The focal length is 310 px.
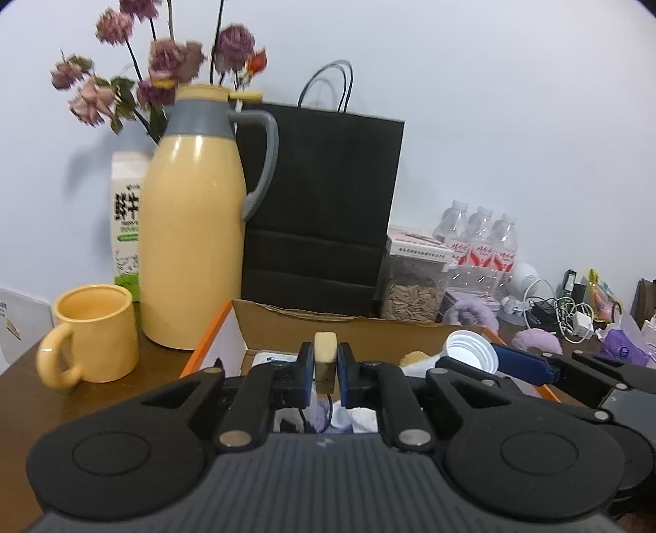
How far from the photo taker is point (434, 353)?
368mm

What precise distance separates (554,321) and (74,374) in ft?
2.784

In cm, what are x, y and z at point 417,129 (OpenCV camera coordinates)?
(17.4, -27.3, 51.8)

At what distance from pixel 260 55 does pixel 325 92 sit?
0.762ft

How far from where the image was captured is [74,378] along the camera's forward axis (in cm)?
21.5

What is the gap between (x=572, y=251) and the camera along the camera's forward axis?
61.2 cm

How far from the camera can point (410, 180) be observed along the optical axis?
549 mm

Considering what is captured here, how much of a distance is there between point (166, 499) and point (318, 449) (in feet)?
0.106

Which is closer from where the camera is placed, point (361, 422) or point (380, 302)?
point (361, 422)

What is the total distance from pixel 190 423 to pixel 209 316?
294 mm

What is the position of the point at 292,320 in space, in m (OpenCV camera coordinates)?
(-0.038, 0.053, 0.343)

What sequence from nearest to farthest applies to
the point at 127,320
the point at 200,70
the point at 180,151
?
1. the point at 127,320
2. the point at 180,151
3. the point at 200,70

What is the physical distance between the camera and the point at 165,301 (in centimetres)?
31.4

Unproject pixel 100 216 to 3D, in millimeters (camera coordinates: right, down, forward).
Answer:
(-492, -126, 528)

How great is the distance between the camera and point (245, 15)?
423 mm

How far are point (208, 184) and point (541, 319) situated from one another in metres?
0.711

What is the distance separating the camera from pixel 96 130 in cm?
47.2

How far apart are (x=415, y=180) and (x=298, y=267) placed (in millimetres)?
281

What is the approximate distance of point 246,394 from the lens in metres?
0.079

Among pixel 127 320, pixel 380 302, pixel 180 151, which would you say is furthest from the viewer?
pixel 380 302

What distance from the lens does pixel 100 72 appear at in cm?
42.5

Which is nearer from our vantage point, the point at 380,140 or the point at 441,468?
the point at 441,468

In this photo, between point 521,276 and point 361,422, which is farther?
point 521,276
